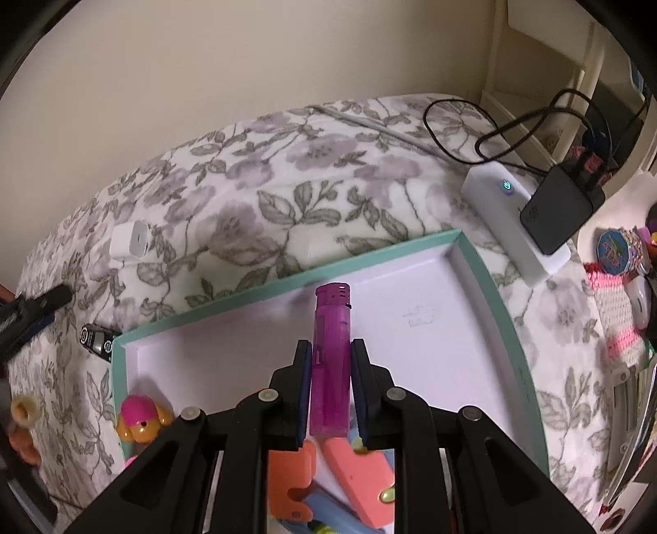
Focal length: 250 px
Estimate the distance from the camera to the point at (233, 251).
A. 890 mm
B. 421 mm
C. 199 mm
D. 1884 mm
C
Do you think the point at (301, 196) or the point at (195, 383) is closer to the camera?
A. the point at (301, 196)
B. the point at (195, 383)
B
I'd like the distance from the camera to the point at (382, 207).
A. 204 mm
B. 400 mm
C. 104 mm
D. 783 mm
A
Check whether the distance from the camera to the point at (197, 190) exceeds 400 mm.
A. Yes
B. No
B
How far does the camera sit from the point at (130, 282)?
A. 1556 mm
B. 211 mm
C. 411 mm
D. 799 mm
B
Kindly provide the distance between the point at (130, 282) and the point at (195, 383).
A. 561 mm
B. 284 mm
C. 1106 mm
D. 144 mm
D
Can you tell how far the point at (200, 101) is from the camera?
A. 44 mm
B. 273 mm
C. 81 mm
D. 148 mm
B
